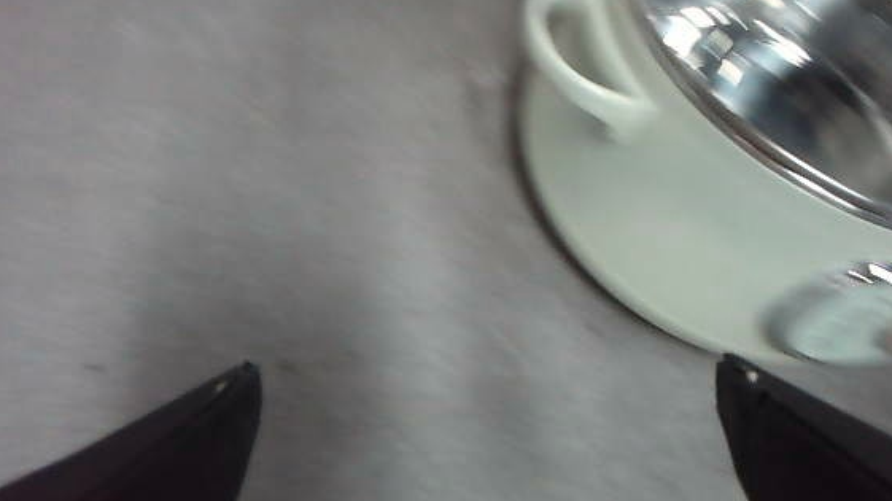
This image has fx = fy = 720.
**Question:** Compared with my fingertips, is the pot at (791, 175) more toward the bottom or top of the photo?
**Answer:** Top.

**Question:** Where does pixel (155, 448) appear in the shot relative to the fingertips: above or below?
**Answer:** Below.

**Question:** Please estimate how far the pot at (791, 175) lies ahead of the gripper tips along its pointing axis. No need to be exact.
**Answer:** 0.13 m.

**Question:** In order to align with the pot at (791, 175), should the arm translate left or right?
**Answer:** Right.

